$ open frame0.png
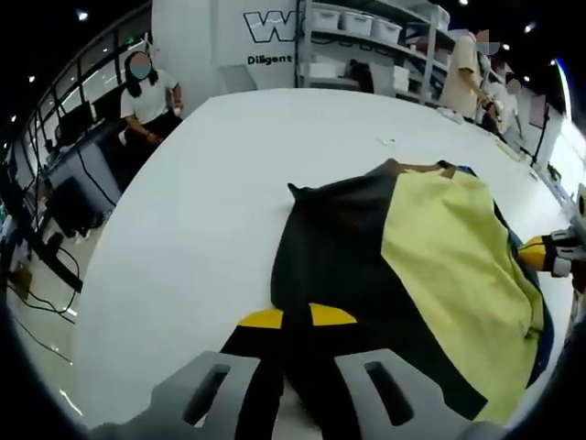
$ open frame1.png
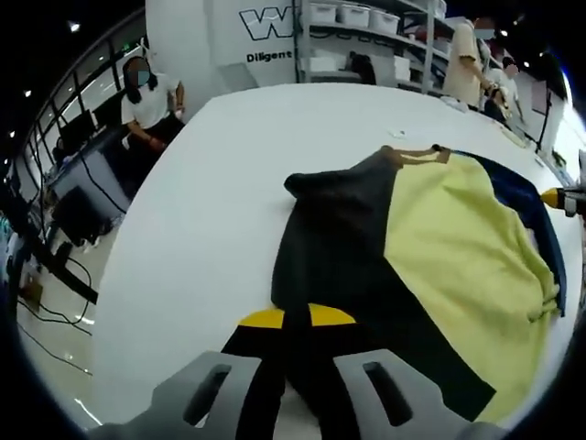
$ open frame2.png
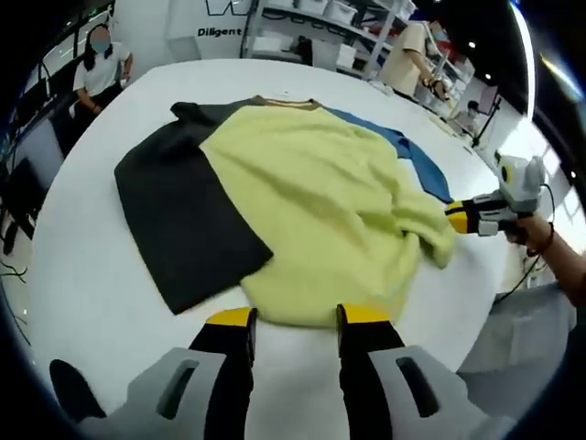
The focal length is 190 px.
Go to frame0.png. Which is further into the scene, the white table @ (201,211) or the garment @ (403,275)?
the white table
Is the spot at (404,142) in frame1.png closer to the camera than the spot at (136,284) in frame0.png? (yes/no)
no
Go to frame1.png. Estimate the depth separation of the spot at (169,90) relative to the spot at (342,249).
38.5 inches
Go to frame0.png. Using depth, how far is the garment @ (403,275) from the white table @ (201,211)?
8.0 inches
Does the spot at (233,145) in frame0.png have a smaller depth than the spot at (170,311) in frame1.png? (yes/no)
no
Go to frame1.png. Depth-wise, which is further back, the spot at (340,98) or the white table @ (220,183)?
the spot at (340,98)
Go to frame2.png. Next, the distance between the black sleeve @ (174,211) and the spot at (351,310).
6.0 inches
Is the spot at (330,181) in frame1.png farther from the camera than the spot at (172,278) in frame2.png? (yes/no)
yes
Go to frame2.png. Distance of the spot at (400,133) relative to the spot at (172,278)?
20.4 inches
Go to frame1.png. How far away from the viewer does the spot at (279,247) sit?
5.9 inches
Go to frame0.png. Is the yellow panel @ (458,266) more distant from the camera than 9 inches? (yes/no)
no
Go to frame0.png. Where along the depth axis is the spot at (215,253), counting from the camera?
6.2 inches
